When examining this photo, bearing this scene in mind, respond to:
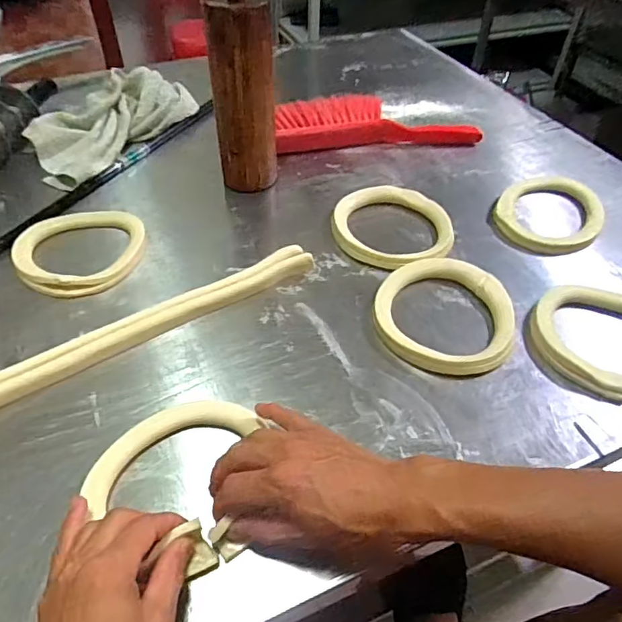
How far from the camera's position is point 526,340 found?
54.9 cm

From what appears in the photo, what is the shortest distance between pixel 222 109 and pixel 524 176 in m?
0.446

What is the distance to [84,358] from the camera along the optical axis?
0.514 meters

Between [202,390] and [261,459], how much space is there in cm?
15.2

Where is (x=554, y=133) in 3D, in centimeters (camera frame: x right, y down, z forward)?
(42.5, -31.0, 87.8)

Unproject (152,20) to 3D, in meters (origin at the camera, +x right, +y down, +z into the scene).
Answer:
(-0.776, -1.426, 2.469)

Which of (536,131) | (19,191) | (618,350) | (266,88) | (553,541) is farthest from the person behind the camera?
(536,131)

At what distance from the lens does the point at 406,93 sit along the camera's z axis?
0.986 metres

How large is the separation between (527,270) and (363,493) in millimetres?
388

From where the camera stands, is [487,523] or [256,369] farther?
[256,369]

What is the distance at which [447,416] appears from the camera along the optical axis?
474mm

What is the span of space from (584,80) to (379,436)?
8.597 feet

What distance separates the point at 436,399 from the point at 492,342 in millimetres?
97

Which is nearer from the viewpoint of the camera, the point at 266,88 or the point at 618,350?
the point at 618,350

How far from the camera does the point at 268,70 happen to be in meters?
0.633

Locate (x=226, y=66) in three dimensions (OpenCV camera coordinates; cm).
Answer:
(-10.3, -29.7, 61.3)

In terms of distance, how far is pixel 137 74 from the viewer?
0.829 meters

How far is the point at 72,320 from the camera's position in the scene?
0.559 m

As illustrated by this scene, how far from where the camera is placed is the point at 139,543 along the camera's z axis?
1.068ft

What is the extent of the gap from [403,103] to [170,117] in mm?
424

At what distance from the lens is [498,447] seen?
453mm

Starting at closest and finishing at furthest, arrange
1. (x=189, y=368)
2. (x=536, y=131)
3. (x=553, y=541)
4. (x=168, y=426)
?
(x=553, y=541) < (x=168, y=426) < (x=189, y=368) < (x=536, y=131)
